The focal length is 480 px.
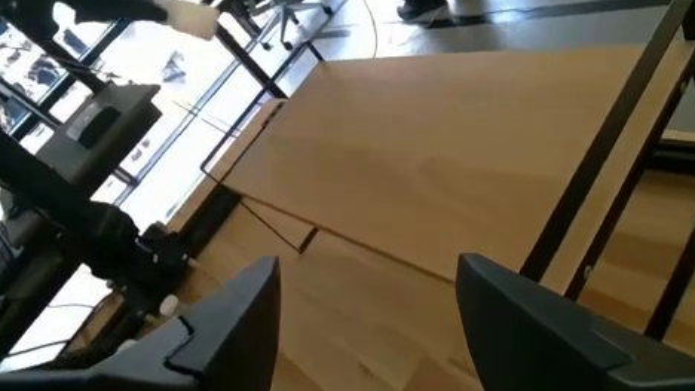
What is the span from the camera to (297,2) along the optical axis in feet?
11.47

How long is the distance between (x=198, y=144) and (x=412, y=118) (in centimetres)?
300.4

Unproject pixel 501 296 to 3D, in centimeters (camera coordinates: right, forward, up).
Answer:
(2.7, 8.5, -1.8)

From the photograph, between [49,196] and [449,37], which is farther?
[449,37]

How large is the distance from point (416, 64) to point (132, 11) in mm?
271

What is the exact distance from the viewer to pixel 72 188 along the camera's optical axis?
669mm

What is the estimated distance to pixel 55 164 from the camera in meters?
1.10

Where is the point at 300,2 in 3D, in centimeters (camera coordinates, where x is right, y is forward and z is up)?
(-34.5, 350.8, 141.9)

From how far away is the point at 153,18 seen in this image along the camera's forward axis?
17.74 inches

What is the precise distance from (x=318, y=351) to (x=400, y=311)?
10.2cm

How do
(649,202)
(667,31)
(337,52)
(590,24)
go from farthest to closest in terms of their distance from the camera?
(337,52) → (590,24) → (649,202) → (667,31)

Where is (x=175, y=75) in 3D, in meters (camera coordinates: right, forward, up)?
(-1.223, 3.375, 0.857)

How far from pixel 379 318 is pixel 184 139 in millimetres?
3189

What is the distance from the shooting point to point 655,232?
0.39 m

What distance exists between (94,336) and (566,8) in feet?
6.85

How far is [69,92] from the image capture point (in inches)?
124.28

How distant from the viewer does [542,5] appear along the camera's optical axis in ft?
6.99

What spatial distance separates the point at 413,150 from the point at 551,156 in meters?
0.11

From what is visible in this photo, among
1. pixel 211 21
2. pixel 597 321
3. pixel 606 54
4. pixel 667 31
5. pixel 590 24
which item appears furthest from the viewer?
pixel 590 24

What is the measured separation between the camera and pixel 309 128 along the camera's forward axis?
50.9 cm

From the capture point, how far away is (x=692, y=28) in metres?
0.29

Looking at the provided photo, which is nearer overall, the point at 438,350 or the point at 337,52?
the point at 438,350
